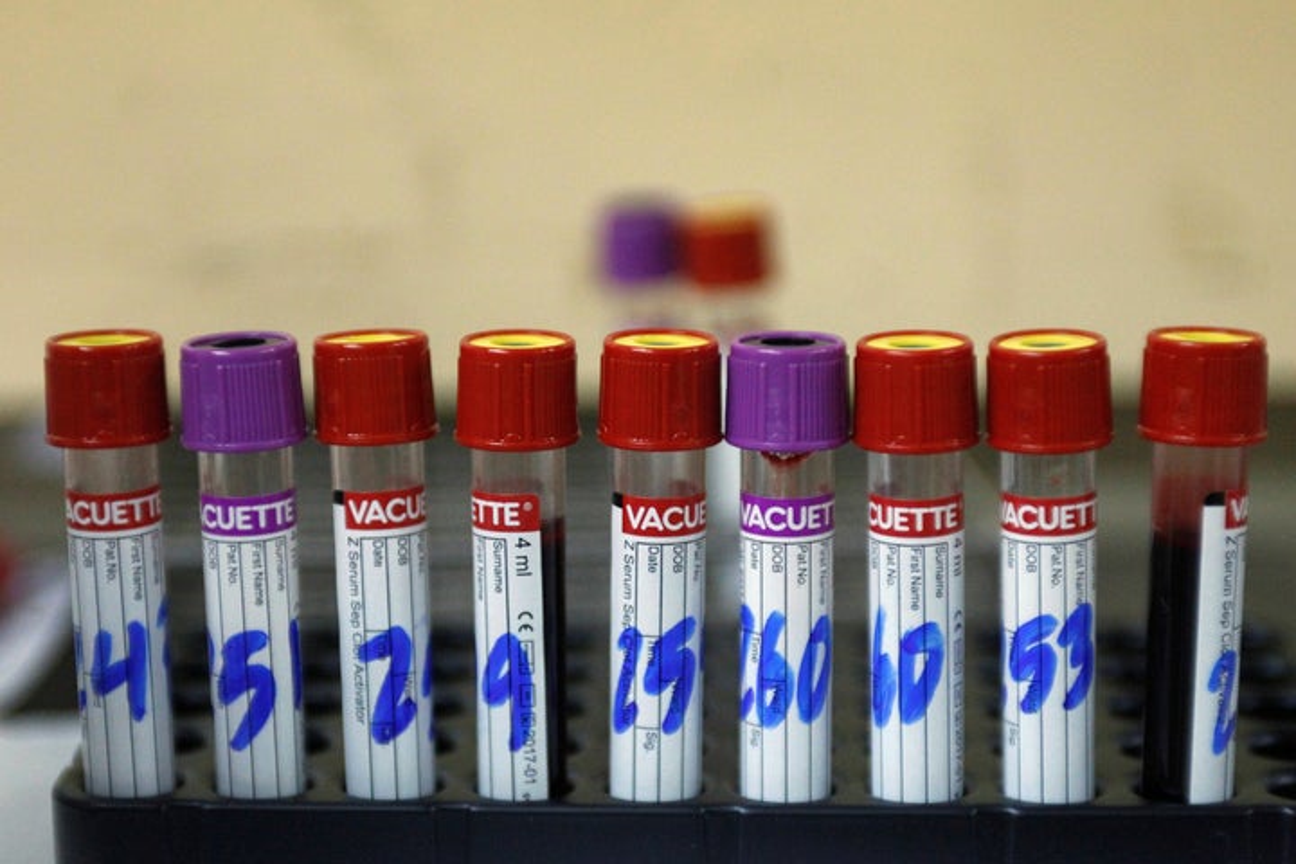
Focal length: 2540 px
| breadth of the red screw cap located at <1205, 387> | 0.016 meters |
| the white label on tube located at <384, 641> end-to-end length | 0.041 meters |
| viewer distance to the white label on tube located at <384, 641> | 0.346 meters |
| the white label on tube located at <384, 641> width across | 0.012 meters |
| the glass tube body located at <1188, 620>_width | 0.012 meters |
